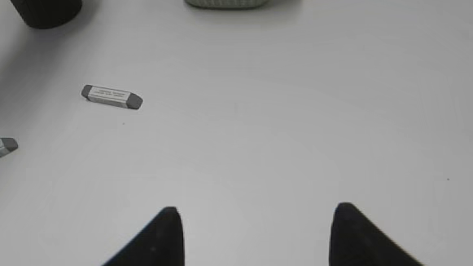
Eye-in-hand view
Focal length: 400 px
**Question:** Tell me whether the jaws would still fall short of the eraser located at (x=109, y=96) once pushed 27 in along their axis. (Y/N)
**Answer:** N

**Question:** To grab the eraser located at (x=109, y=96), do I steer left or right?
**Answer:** To reach the eraser located at (x=109, y=96), the hand has to go left.

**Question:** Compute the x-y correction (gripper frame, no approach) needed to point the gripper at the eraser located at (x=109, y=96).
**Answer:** In the gripper's frame, pointing the fingers straight at the eraser located at (x=109, y=96) calls for a shift of 6.2 in left and 2.1 in down.

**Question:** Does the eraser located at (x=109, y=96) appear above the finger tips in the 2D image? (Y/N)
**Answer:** Y.

